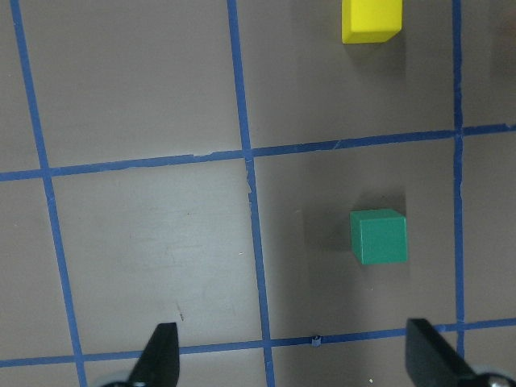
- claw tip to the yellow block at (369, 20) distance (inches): 13
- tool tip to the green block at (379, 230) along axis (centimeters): 24
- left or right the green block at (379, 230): right
